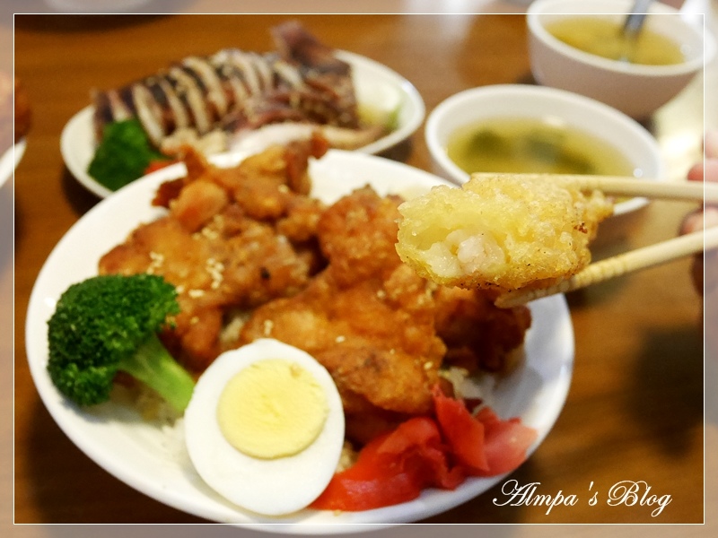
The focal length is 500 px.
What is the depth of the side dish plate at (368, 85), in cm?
33.2
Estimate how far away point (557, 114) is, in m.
0.252
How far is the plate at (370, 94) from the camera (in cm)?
33.2
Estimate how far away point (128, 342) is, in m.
0.152
